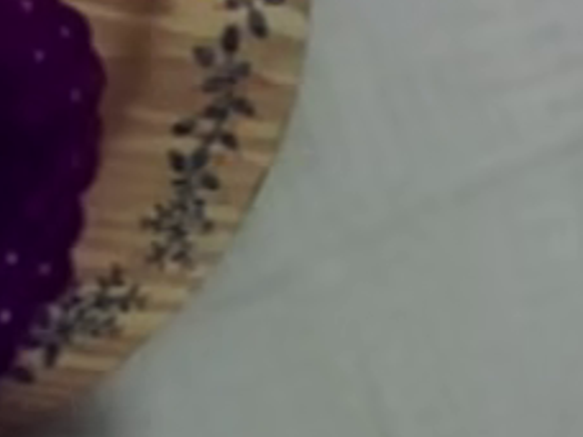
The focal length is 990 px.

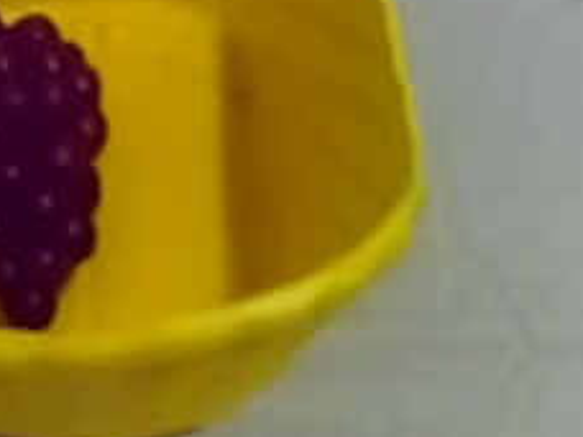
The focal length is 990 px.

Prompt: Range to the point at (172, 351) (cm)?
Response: 23.4 centimeters

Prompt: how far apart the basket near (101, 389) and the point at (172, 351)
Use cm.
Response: 2.9 centimeters

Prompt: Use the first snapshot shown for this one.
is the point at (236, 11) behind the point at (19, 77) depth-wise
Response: yes

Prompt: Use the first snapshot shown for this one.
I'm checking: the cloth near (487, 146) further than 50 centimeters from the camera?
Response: no

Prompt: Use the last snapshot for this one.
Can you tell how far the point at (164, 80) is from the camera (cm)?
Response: 41.1 centimeters

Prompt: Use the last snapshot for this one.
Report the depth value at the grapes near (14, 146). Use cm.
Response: 33.3 centimeters

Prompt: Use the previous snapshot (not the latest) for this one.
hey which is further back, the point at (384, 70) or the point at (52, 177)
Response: the point at (384, 70)

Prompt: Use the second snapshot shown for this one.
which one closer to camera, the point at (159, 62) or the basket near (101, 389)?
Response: the basket near (101, 389)

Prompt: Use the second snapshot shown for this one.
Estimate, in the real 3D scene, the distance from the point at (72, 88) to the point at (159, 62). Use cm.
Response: 7.4 centimeters

